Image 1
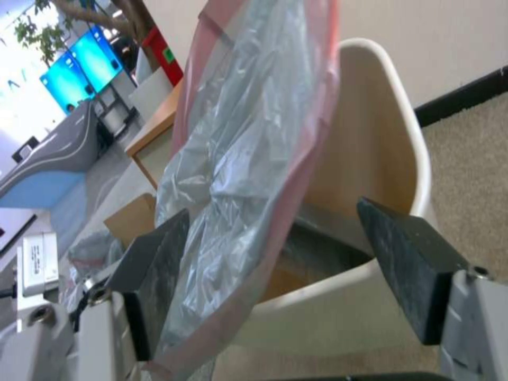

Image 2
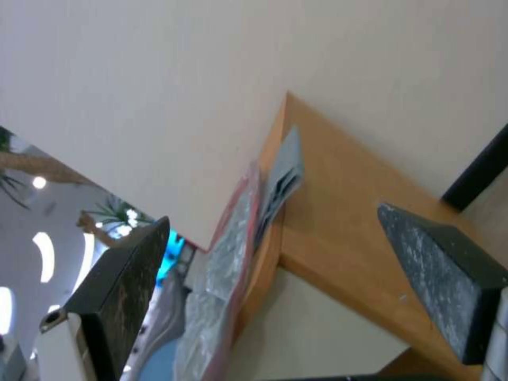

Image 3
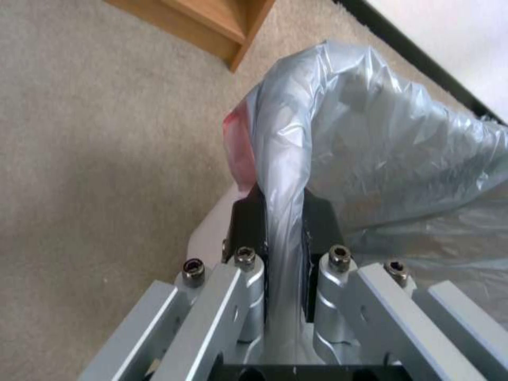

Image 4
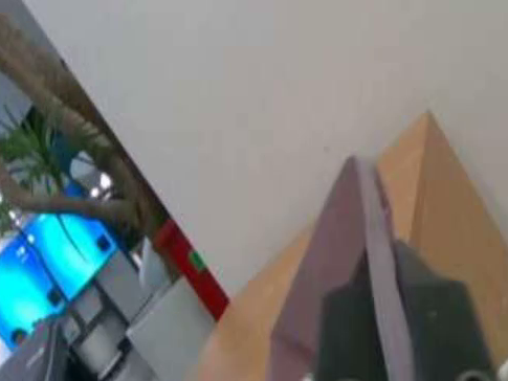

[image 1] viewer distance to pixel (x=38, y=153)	464.8 cm
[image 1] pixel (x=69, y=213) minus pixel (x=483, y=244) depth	340.2 cm
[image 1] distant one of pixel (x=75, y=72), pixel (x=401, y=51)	pixel (x=75, y=72)
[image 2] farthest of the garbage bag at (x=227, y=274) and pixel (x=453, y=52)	pixel (x=453, y=52)
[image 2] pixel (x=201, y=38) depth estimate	49.5 cm
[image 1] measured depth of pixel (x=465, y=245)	51.6 cm
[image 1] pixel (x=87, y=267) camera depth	112.9 cm
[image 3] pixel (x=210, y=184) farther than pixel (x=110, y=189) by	8.1 cm
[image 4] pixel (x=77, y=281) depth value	641.9 cm
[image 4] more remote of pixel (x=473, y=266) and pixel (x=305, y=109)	pixel (x=305, y=109)
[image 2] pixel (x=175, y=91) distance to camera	54.8 cm
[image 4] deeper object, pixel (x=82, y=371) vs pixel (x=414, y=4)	pixel (x=82, y=371)
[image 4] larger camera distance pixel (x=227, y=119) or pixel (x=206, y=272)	pixel (x=206, y=272)
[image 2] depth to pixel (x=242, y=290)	23.7 cm
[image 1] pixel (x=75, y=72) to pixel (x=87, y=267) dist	552.1 cm
